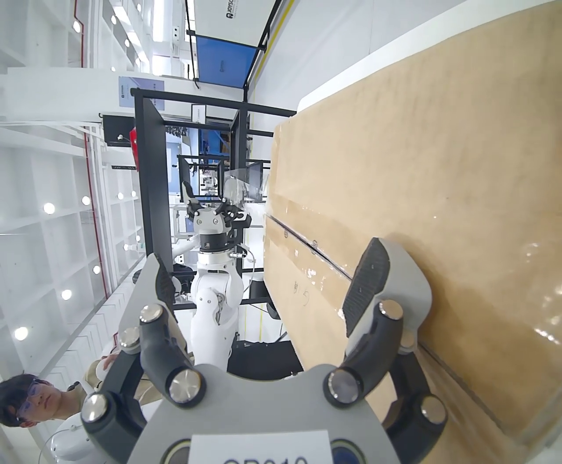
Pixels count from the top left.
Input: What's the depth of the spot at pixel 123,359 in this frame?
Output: roughly 6.9 cm
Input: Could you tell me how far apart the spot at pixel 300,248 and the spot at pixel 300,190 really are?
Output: roughly 5.2 cm
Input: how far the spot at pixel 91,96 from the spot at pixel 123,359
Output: roughly 350.1 cm
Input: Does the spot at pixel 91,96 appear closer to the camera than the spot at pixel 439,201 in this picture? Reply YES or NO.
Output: NO
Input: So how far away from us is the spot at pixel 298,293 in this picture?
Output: roughly 22.0 cm
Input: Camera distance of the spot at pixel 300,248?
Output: roughly 19.5 cm
